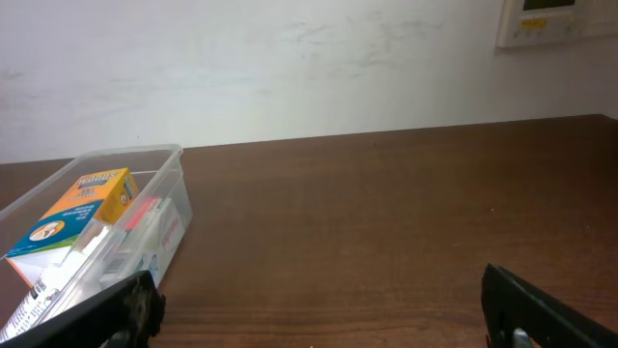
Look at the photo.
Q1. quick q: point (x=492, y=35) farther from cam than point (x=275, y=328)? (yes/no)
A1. Yes

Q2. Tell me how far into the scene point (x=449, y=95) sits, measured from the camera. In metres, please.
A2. 0.58 metres

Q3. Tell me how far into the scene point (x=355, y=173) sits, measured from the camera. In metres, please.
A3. 0.48 metres

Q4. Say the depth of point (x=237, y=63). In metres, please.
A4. 0.55 metres

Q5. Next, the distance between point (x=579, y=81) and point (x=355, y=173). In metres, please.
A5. 0.46 metres

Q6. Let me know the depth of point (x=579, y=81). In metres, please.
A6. 0.57 metres

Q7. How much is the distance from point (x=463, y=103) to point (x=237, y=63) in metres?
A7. 0.43 metres

